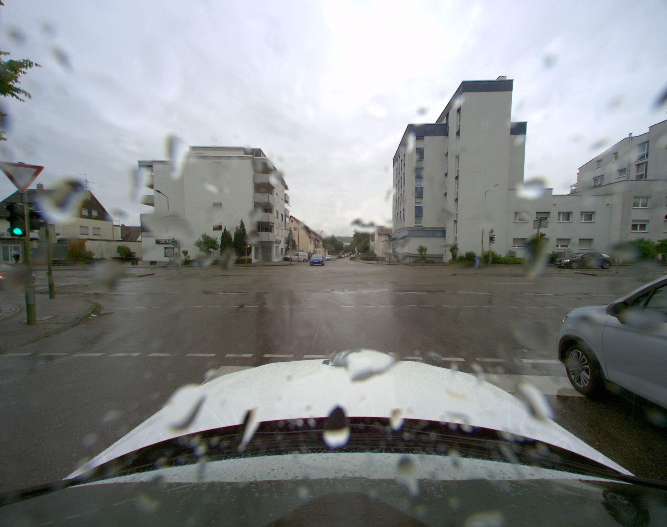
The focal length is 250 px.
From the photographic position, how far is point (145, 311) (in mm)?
8868

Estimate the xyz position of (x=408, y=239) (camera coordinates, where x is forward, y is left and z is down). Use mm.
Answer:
(36759, -11017, -3532)

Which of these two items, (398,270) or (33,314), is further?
(398,270)

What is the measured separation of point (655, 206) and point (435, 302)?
39.5m

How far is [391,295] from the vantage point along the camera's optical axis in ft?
37.0

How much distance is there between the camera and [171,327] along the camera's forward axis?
6.41 metres

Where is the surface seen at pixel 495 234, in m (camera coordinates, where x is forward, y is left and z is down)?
(27.72, -18.01, -3.15)

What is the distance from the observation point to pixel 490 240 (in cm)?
2786

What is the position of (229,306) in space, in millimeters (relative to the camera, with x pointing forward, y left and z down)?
(9326, 3760, 1536)

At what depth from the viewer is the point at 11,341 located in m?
5.48

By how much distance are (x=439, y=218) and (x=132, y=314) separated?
119ft

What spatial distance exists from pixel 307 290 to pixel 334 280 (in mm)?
3885

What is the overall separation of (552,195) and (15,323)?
43556 mm

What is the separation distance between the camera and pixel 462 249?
1226 inches

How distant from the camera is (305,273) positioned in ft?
71.2

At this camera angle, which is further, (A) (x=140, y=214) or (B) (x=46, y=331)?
(A) (x=140, y=214)

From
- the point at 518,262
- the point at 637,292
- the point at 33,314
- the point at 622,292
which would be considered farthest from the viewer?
the point at 518,262

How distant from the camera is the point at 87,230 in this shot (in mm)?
39156

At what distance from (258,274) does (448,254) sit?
25962 millimetres

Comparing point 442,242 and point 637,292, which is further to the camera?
point 442,242

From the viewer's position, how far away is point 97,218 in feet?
134

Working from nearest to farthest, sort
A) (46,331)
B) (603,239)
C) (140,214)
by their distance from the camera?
(46,331) → (603,239) → (140,214)

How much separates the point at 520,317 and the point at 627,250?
34.8 metres
